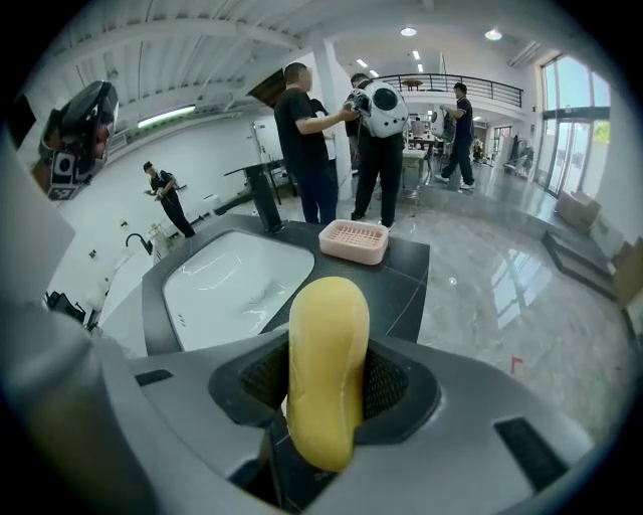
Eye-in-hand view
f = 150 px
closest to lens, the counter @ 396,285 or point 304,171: The counter @ 396,285
